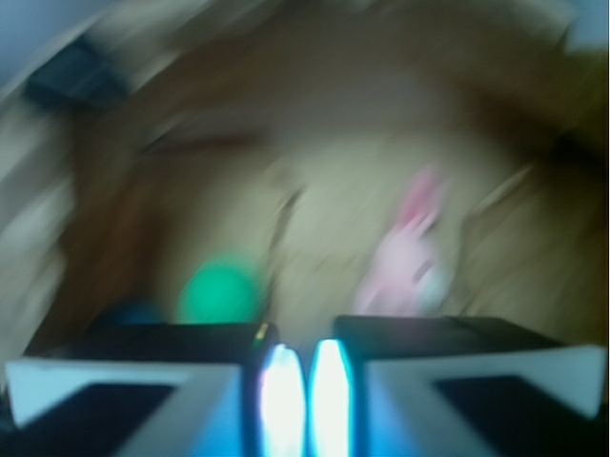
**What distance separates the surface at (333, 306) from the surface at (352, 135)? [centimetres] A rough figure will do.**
roughly 9 cm

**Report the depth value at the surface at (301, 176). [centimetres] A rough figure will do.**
That's 17 cm.

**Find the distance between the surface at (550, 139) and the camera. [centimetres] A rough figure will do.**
15 cm or so.

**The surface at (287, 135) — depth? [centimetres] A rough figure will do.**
Roughly 18 cm.

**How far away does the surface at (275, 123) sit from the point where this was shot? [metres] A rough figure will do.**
Depth: 0.18 m.

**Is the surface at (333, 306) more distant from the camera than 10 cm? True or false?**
True

